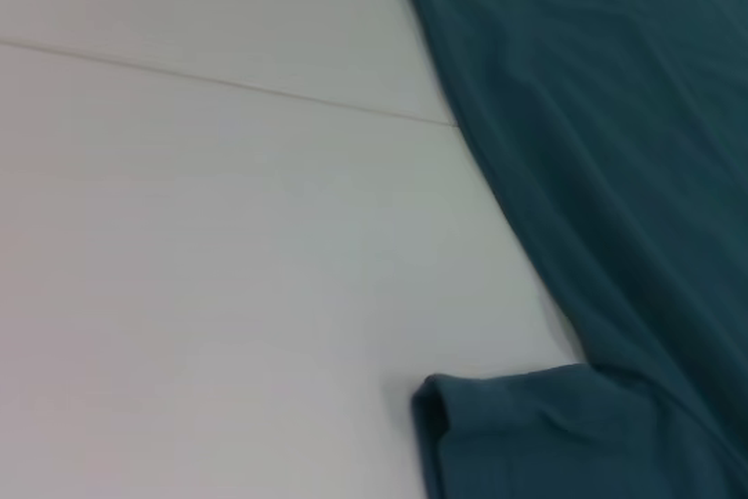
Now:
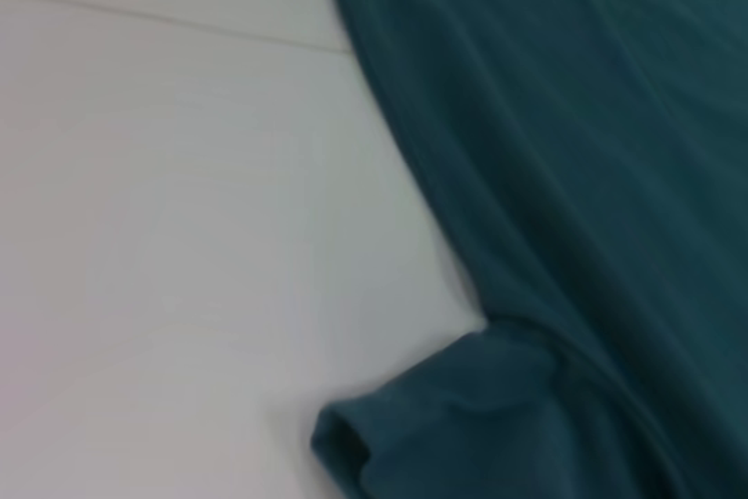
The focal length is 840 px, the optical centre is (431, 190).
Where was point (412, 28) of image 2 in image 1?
[507, 101]
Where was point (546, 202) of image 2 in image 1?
[639, 261]
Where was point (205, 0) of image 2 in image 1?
[325, 78]
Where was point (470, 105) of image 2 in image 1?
[563, 172]
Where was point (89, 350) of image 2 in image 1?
[249, 381]
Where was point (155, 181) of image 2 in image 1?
[294, 236]
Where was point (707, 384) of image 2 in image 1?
out of view
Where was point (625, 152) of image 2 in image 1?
[710, 217]
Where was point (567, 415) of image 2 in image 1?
[671, 458]
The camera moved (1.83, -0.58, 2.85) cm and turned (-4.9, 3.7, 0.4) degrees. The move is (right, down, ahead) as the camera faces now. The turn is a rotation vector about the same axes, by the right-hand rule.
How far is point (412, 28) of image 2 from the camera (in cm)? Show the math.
Same point in image 1: (507, 101)
Lens distortion: small
With the camera's turn undone = (507, 101) rotated by (4.9, -3.7, -0.4) degrees = (452, 28)
Disparity in x = 452 − 412 = 40 px
Pixels from centre = 452 − 431 = 21 px
Depth = (focal length × move right − pixels from centre × move ahead) ÷ disparity = (840 × 1.83 − 21 × 2.85) ÷ 40 = (1537.2 − 59.85) ÷ 40 = 1477.35 ÷ 40 = 36.9 cm
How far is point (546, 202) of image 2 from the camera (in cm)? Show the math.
Same point in image 1: (639, 261)
Lens distortion: small
With the camera's turn undone = (639, 261) rotated by (4.9, -3.7, -0.4) degrees = (582, 187)
Disparity in x = 582 − 546 = 36 px
Pixels from centre = 582 − 431 = 151 px
Depth = (focal length × move right − pixels from centre × move ahead) ÷ disparity = (840 × 1.83 − 151 × 2.85) ÷ 36 = (1537.2 − 430.35) ÷ 36 = 1106.85 ÷ 36 = 30.7 cm
